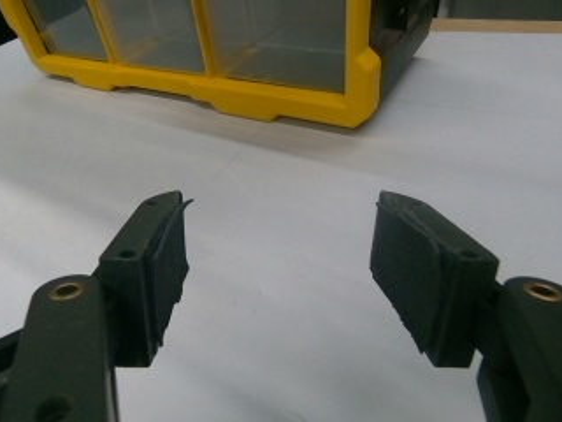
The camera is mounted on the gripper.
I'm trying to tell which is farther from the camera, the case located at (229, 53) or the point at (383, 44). the case located at (229, 53)
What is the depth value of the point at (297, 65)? approx. 26.9 cm
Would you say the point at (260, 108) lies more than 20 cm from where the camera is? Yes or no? yes
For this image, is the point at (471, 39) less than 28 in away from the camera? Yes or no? yes
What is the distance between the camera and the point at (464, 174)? approx. 23.6 cm
